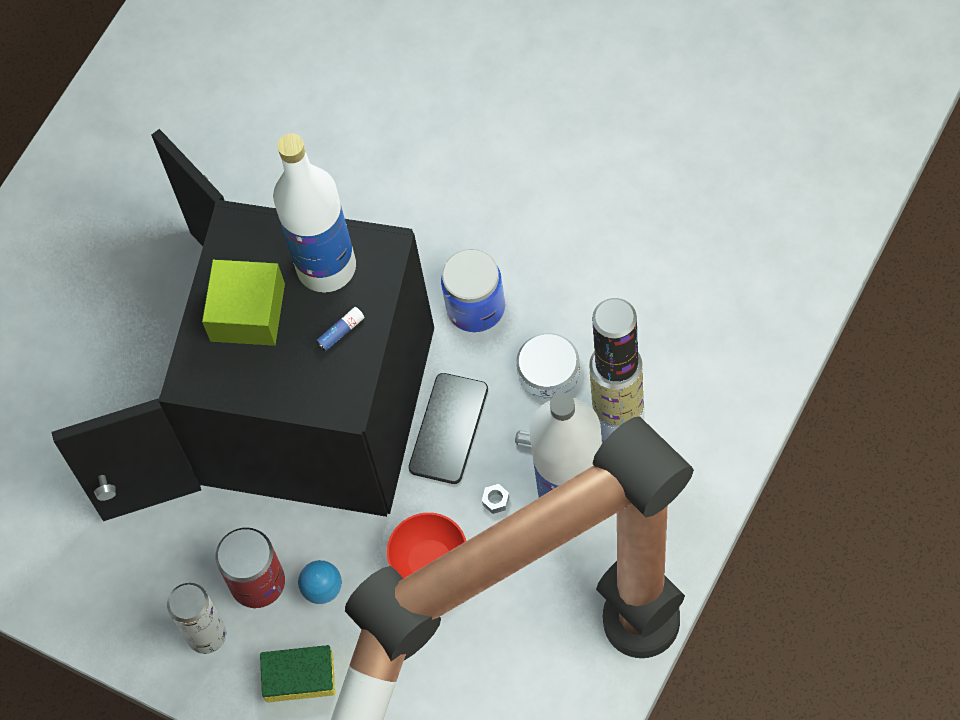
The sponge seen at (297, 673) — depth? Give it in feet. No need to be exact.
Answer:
10
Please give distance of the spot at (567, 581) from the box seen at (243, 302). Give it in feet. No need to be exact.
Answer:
2
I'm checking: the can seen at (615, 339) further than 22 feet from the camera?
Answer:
Nope
